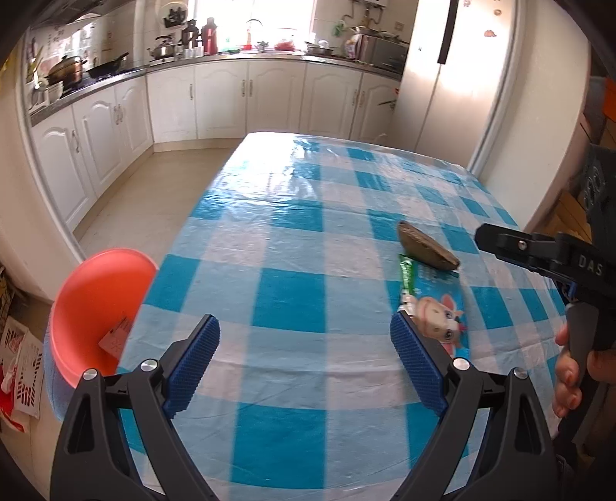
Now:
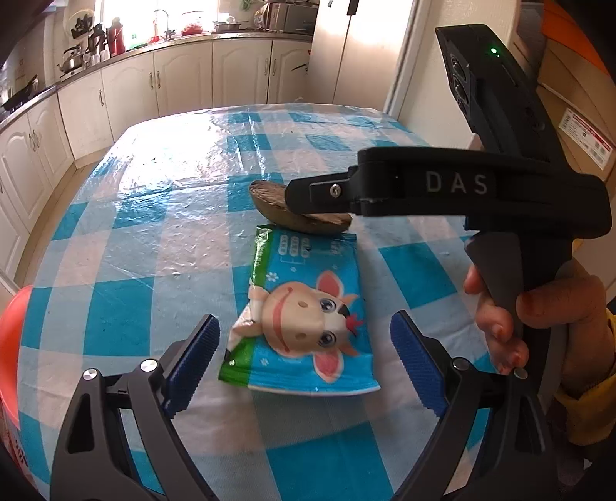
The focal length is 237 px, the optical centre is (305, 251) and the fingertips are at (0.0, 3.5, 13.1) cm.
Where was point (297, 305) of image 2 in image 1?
[432, 311]
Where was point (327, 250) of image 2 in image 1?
[445, 280]
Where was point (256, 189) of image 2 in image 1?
[404, 228]
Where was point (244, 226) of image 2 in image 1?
[388, 252]
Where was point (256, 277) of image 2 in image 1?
[409, 289]
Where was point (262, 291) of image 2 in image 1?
[414, 298]
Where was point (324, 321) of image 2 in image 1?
[447, 323]
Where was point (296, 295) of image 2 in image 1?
[431, 305]
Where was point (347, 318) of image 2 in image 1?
[459, 324]
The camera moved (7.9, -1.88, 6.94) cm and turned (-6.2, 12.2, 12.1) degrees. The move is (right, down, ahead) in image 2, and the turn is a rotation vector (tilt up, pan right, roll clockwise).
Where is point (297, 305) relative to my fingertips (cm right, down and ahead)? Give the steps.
In image 1: (432, 311)
Lens distortion: too large to triangulate
Estimated depth: about 12.7 cm
Right of the camera = (x - centre x) * depth / focal length = (297 - 305) * 12.7 / 237 = -0.4 cm
Down from the camera = (y - centre y) * depth / focal length = (305 - 251) * 12.7 / 237 = 2.9 cm
From the fingertips = (right, down, depth) - fingertips = (-0.4, 2.9, 12.7) - (0.0, 3.5, 13.1) = (-0.4, -0.6, -0.4) cm
Between the fingers? yes
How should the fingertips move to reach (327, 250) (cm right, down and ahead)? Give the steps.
In image 1: (445, 280)
Lens distortion: too large to triangulate
Estimated depth: about 16.0 cm
Right of the camera = (x - centre x) * depth / focal length = (327 - 305) * 16.0 / 237 = 1.5 cm
Down from the camera = (y - centre y) * depth / focal length = (250 - 251) * 16.0 / 237 = -0.1 cm
From the fingertips = (right, down, depth) - fingertips = (1.5, -0.1, 16.0) - (0.0, 3.5, 13.1) = (1.5, -3.6, 2.9) cm
Between the fingers? no
